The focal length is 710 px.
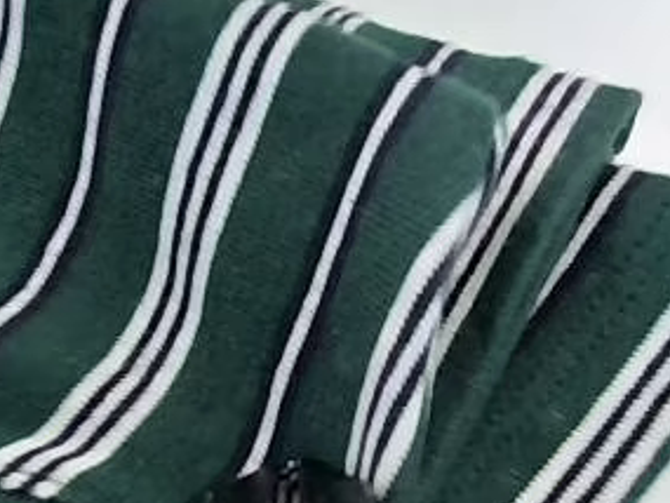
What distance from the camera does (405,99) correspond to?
0.322 feet

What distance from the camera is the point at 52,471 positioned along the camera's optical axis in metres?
0.096

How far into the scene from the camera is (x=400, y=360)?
9.1 centimetres

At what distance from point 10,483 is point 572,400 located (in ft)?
0.252

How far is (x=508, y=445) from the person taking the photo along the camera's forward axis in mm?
91

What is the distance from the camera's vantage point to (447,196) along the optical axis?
0.093 m

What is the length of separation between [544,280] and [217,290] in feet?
0.153

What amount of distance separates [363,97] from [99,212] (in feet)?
0.155

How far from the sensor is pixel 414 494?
0.294ft

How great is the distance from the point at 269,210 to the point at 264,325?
0.65 inches

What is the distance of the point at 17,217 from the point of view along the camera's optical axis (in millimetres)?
123

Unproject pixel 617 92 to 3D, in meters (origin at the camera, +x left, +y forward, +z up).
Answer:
(-0.040, 0.110, 0.022)

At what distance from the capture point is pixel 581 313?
95 millimetres

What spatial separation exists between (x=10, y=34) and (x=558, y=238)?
9.2 cm

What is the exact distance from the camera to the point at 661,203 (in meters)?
0.096

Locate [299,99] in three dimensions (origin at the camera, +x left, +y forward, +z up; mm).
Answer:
(5, 103, 20)

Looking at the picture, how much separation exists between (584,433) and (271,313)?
4.5 centimetres

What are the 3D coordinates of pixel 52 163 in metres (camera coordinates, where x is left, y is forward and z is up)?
(0.047, 0.122, 0.014)
